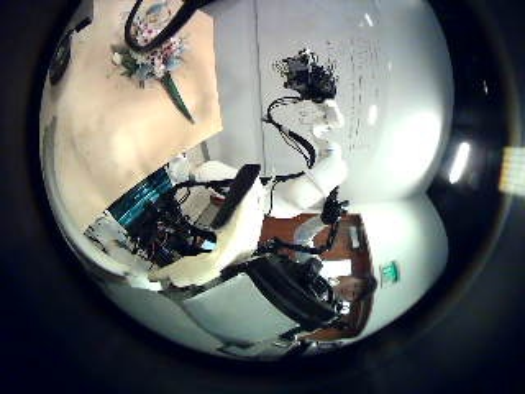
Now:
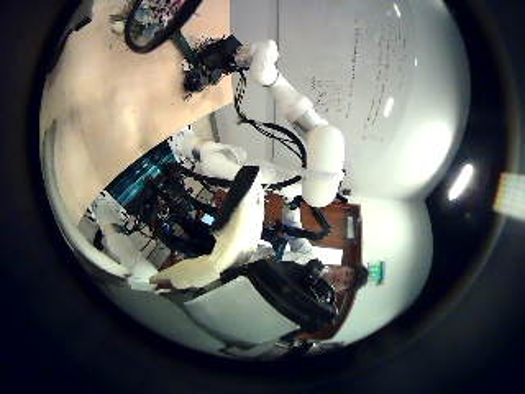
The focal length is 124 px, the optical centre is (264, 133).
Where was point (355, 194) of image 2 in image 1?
[353, 204]
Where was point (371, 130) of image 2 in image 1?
[357, 139]
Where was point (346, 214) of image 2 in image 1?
[349, 224]
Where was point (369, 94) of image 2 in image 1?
[348, 107]
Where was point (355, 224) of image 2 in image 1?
[358, 232]
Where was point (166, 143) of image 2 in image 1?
[163, 169]
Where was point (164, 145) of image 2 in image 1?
[162, 171]
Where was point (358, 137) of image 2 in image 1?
[345, 148]
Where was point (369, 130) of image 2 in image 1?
[355, 140]
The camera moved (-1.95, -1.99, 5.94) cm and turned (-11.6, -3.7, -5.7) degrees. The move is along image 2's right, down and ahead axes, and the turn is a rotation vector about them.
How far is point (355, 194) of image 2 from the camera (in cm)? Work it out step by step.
Same point in image 1: (353, 204)
Lens distortion: too large to triangulate
Depth by eye: about 132.1 cm
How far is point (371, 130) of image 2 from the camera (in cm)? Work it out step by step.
Same point in image 1: (357, 139)
Lens distortion: too large to triangulate
Depth by eye: about 92.3 cm
